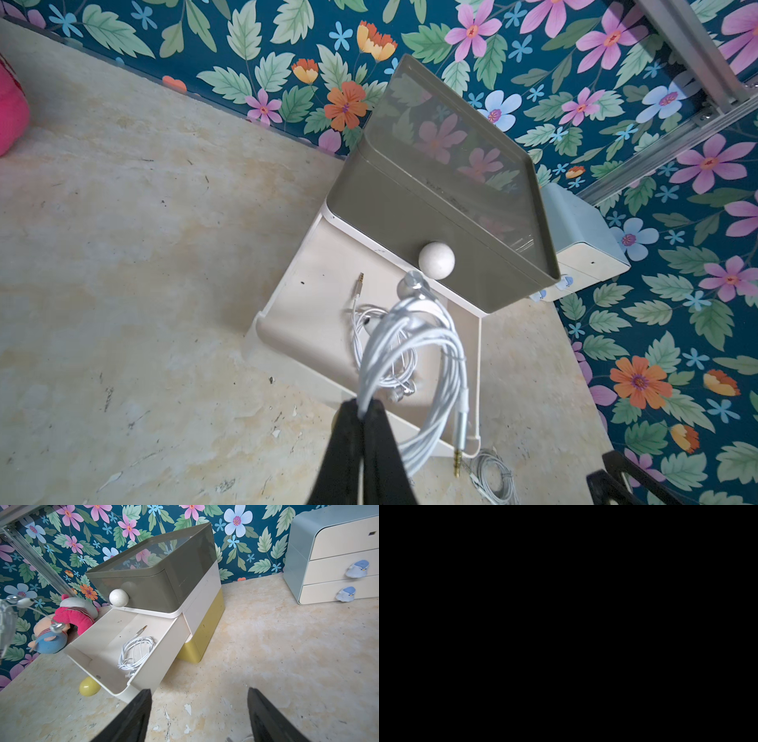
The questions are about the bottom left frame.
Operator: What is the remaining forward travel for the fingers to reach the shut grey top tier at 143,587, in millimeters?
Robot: 134
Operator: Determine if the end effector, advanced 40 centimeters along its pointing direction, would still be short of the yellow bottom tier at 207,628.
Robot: No.
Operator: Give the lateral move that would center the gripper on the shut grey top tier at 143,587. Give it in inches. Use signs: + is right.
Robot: -3.1
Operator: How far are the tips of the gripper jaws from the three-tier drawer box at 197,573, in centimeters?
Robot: 20.4
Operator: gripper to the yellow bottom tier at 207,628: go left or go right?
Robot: right
